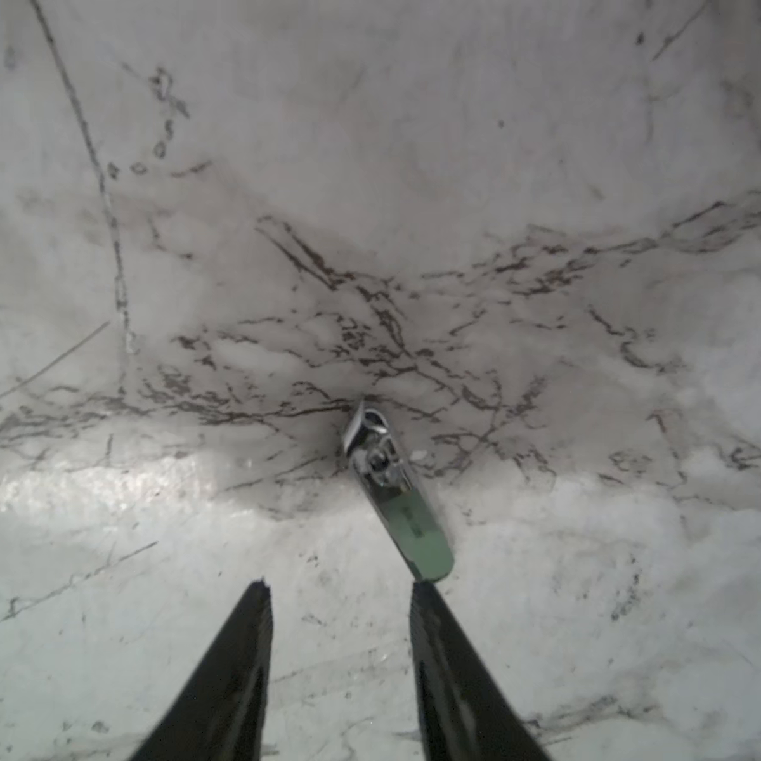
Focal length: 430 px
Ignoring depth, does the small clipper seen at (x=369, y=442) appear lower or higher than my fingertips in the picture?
higher
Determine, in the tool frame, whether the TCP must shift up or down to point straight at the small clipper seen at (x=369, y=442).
up
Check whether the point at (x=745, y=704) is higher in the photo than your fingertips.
no
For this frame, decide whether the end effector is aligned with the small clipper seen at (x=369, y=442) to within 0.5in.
no
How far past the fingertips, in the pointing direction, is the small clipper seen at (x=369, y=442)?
2.5cm
